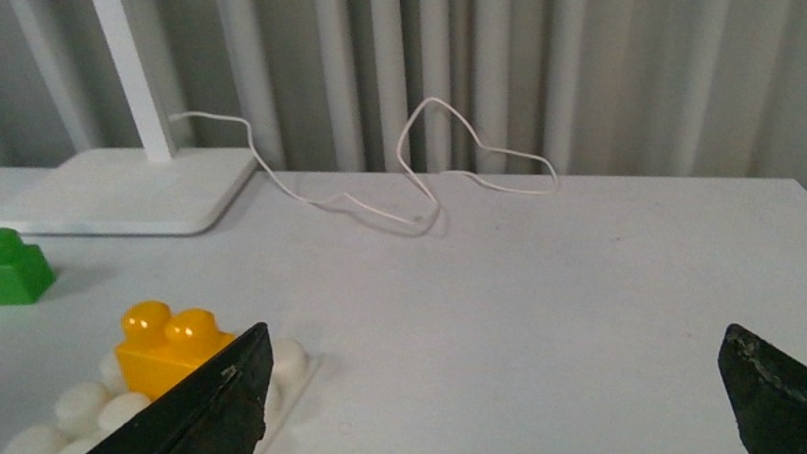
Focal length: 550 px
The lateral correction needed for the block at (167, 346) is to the left.
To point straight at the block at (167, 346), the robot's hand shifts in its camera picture down.
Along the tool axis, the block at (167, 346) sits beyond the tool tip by 145 millimetres.
